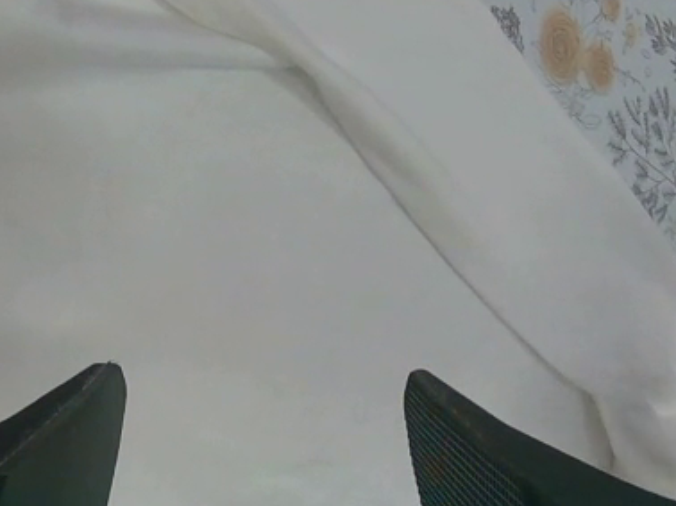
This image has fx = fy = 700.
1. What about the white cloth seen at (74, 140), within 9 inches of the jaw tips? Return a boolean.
true
